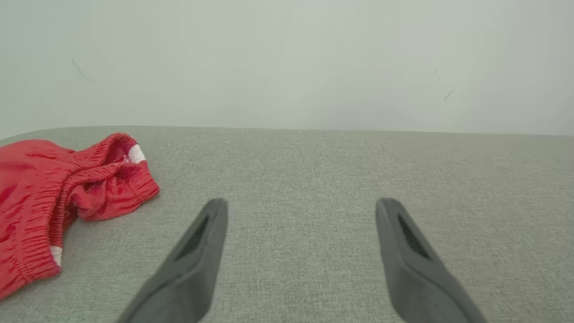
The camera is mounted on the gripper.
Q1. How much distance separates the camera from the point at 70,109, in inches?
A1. 22.5 in.

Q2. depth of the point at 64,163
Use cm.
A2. 26.1 cm.

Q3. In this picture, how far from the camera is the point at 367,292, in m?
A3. 0.212 m.

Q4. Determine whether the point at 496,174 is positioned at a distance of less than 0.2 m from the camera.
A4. No.

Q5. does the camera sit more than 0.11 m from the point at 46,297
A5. Yes.

